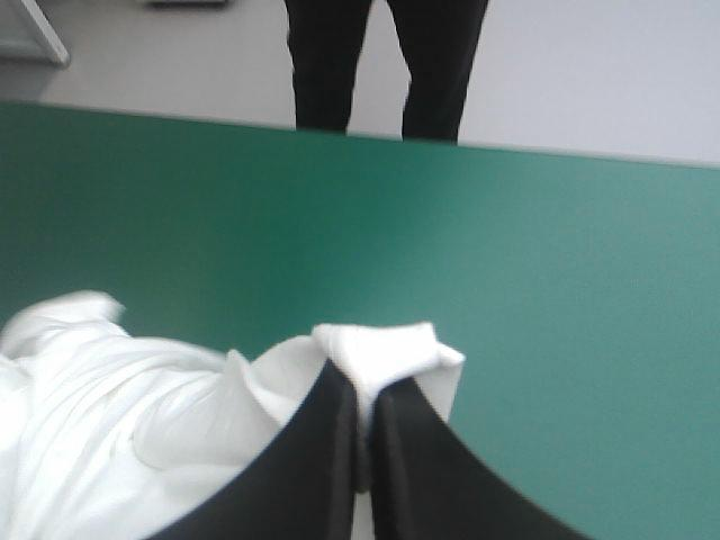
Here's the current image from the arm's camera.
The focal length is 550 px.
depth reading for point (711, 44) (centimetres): 162.8
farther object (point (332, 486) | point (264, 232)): point (264, 232)
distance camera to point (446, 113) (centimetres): 118.5
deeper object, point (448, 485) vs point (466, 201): point (466, 201)
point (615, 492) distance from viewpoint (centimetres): 43.2
